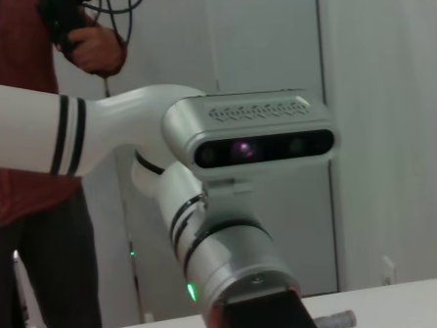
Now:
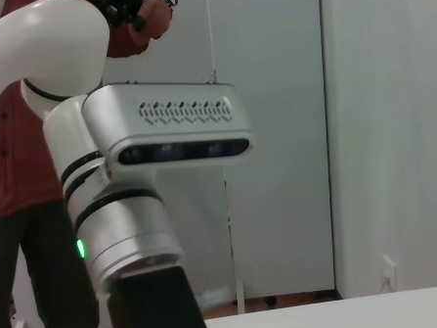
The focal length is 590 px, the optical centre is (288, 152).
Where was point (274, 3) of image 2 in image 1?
[273, 14]
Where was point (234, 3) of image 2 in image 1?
[234, 15]
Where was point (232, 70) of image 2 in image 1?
[234, 80]
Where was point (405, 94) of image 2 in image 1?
[400, 100]
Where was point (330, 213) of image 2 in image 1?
[332, 217]
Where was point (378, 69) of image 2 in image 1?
[375, 76]
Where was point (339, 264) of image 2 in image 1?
[342, 266]
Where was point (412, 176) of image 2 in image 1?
[408, 179]
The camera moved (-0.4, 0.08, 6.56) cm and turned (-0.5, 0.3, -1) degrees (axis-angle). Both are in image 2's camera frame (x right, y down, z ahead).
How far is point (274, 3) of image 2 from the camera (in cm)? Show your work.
Match in image 1: (273, 14)
Lens distortion: small
With the camera's turn undone = (273, 14) rotated by (0.5, -0.3, 1) degrees = (272, 8)
Shift in y = 8 − 3 = 5 px, too small to triangulate
Depth ≈ 213.1 cm
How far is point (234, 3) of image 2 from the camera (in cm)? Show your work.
Match in image 1: (234, 15)
Lens distortion: small
With the camera's turn undone = (234, 15) rotated by (0.5, -0.3, 1) degrees = (233, 9)
Shift in y = 9 − 3 = 6 px, too small to triangulate
Depth ≈ 210.4 cm
